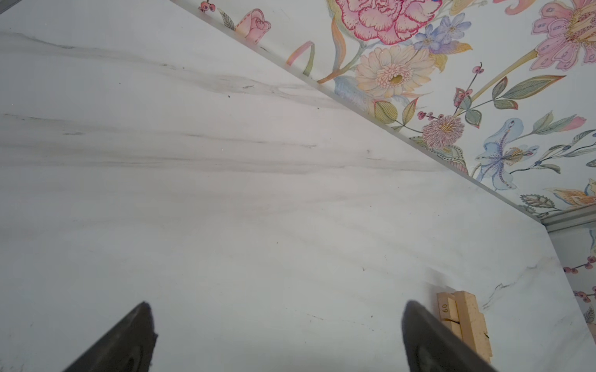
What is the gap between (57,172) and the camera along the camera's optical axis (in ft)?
0.734

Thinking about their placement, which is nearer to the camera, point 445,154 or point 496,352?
point 496,352

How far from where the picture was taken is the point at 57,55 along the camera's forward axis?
0.260 m

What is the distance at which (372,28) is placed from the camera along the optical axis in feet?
1.443

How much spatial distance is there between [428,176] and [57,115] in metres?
0.592

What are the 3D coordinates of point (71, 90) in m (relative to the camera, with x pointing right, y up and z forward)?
(-0.241, 0.095, 0.255)

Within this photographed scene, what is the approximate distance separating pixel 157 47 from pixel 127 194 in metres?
0.203

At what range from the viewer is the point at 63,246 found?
0.683 feet

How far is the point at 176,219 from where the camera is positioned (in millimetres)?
264

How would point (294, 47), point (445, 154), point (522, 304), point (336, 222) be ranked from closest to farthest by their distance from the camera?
1. point (336, 222)
2. point (294, 47)
3. point (522, 304)
4. point (445, 154)

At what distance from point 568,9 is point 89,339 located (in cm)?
69.2

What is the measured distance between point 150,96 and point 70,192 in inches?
5.27

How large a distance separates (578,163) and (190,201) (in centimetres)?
82.8

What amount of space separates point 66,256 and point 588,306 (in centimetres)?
102.6

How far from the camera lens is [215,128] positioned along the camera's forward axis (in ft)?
1.085

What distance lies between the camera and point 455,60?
0.476 metres

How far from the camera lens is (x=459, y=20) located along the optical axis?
42.3 cm

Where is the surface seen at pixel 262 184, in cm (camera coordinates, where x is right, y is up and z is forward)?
(-4.7, 0.2, 33.5)

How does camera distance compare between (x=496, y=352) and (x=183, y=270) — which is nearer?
(x=183, y=270)

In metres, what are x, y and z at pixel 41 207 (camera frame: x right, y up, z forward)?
(-0.219, -0.017, 0.209)

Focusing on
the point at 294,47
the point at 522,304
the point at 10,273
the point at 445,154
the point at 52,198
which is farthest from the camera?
the point at 445,154

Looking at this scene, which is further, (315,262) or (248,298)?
(315,262)

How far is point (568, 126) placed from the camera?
565 millimetres
